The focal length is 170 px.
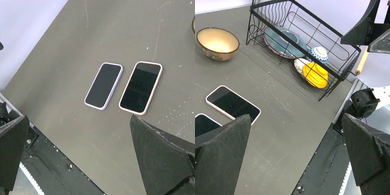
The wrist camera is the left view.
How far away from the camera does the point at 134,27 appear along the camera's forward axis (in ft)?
1.91

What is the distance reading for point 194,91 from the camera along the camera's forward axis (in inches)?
16.67

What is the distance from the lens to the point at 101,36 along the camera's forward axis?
630 mm

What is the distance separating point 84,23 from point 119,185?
602 mm

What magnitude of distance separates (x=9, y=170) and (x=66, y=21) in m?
0.78

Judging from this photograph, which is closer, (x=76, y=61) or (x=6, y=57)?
(x=76, y=61)

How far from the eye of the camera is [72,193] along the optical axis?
43.8 centimetres

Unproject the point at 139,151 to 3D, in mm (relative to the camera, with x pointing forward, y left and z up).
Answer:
(131, -31, -41)

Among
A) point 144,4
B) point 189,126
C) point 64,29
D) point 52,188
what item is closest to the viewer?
point 189,126

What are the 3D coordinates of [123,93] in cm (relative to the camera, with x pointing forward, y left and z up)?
(48.8, -7.1, 1.1)

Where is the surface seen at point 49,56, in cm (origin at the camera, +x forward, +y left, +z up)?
(71.3, 20.3, 17.7)

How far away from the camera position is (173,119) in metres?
0.42

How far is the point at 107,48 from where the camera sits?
0.59 metres

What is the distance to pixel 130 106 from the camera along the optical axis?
1.519 feet

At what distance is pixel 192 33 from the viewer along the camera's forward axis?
0.49m

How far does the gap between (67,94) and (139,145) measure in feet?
1.56

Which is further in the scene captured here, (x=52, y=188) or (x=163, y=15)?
(x=163, y=15)

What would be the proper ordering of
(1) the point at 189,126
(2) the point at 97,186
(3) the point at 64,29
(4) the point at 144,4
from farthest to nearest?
(3) the point at 64,29
(4) the point at 144,4
(2) the point at 97,186
(1) the point at 189,126

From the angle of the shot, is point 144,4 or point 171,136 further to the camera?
point 144,4

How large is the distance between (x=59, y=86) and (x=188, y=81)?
40.6 centimetres

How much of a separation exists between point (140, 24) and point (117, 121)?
33.7cm

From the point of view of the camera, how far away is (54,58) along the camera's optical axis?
27.30 inches

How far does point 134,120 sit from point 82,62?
0.50 metres
